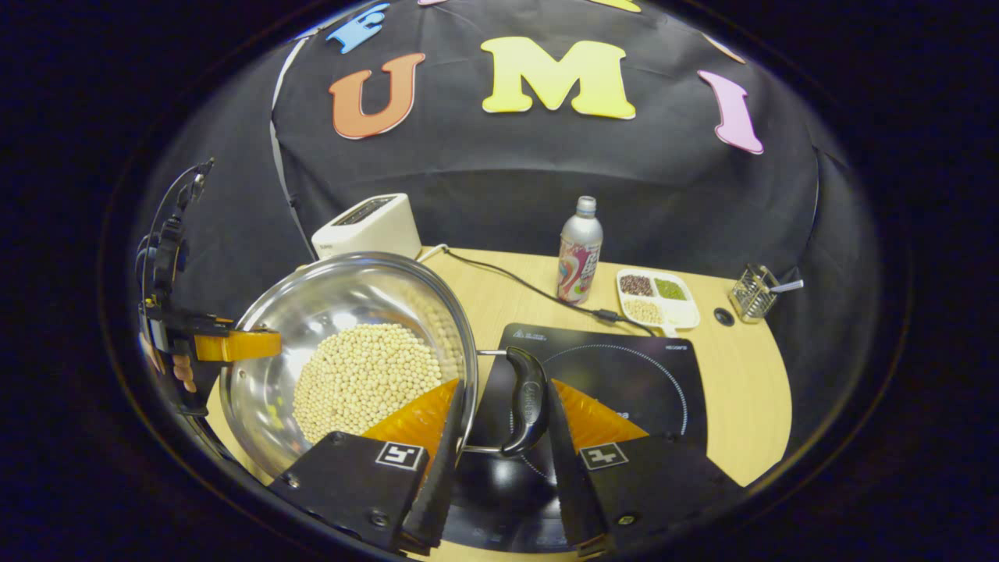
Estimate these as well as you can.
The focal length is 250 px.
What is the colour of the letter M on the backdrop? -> Yellow.
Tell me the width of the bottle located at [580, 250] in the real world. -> Close to 2.5 inches.
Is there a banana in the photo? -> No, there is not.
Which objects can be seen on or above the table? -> A metal pan, a cooktop, a bottle, a divided tray, a white appliance and a wire basket.
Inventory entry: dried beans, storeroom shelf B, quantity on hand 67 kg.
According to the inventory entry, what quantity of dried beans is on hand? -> The quantity of dried beans on hand is 67 kg.
